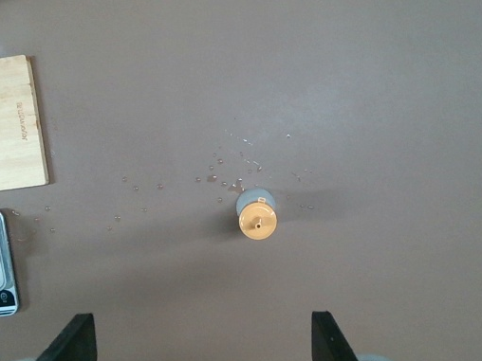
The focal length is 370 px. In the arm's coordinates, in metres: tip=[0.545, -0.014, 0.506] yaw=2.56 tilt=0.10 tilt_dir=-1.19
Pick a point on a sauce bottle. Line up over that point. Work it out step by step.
Sauce bottle: pixel (255, 216)
Spot straight below the gripper: (242, 201)
Gap right in the image ≈ 0.022 m
Gap up in the image ≈ -0.007 m
Image right, in the arm's axes = (cos(yaw), sin(yaw)) = (cos(2.56), sin(2.56)) = (-0.836, 0.549)
Image up, in the arm's axes = (-sin(yaw), cos(yaw)) = (-0.549, -0.836)
Move = gap right × image right + gap up × image up = 0.022 × (-0.836, 0.549) + (-0.007) × (-0.549, -0.836) = (-0.015, 0.018) m
Target = tip + move = (0.545, -0.014) + (-0.015, 0.018) = (0.530, 0.004) m
Length of the move = √((-0.015)² + 0.018²) = 0.023 m
Lined up before the move (within 0.02 m)? 0.023 ≥ 0.02, so no
